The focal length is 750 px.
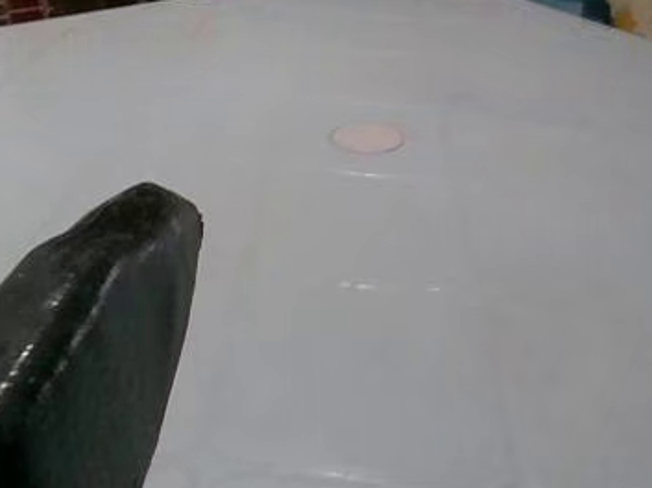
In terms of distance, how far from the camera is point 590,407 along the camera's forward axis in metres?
0.291

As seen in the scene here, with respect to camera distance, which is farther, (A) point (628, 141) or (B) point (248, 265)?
(A) point (628, 141)

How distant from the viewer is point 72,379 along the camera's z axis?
0.220ft

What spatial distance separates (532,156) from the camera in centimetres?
48.4

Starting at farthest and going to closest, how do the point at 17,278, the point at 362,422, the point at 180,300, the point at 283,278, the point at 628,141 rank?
the point at 628,141, the point at 283,278, the point at 362,422, the point at 180,300, the point at 17,278

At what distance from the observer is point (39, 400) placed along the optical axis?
6.3cm

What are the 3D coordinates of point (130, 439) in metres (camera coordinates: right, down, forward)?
(-0.020, 0.020, 0.081)

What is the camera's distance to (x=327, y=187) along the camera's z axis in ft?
1.458

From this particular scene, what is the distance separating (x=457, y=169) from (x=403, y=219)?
7.5cm

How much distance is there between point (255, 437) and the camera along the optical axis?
282 millimetres

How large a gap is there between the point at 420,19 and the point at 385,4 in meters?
0.054

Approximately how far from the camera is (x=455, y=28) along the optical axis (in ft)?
2.622

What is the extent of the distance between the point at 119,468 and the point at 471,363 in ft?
0.823

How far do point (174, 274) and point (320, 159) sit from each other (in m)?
0.386

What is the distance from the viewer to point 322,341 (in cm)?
32.7

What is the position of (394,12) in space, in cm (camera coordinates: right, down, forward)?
(7.7, -26.3, 83.3)

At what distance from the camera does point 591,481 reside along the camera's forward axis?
26.1 cm

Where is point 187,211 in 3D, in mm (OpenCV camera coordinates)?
(-18, -4, 103)

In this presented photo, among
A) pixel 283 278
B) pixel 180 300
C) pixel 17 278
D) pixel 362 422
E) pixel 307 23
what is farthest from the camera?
pixel 307 23

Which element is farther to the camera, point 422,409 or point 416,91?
point 416,91

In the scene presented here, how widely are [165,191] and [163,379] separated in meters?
0.025

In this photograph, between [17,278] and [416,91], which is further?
[416,91]

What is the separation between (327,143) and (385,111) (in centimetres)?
7.1
